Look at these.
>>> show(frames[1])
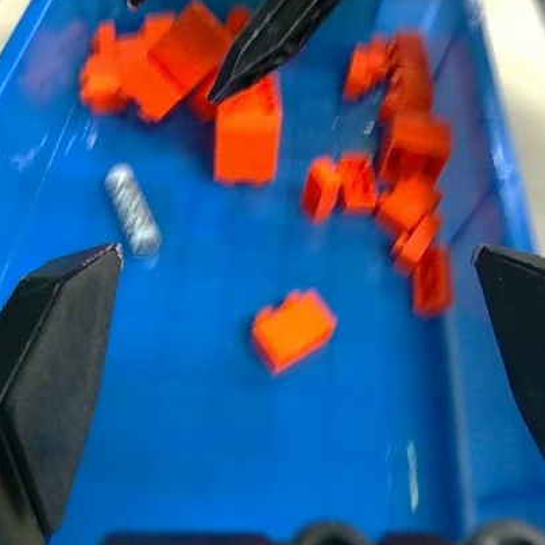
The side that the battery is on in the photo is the left.
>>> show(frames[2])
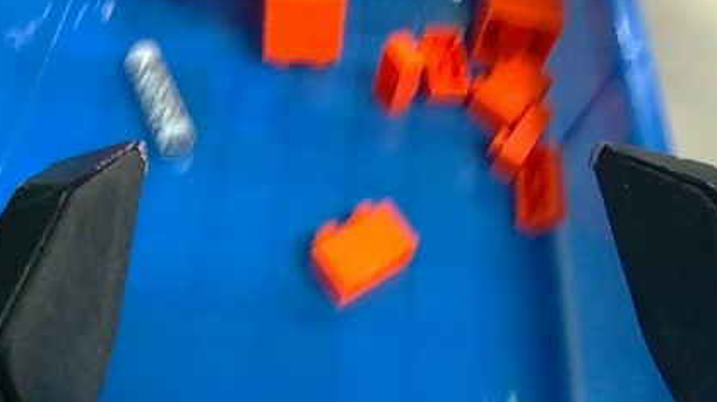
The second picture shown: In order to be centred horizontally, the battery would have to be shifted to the right.
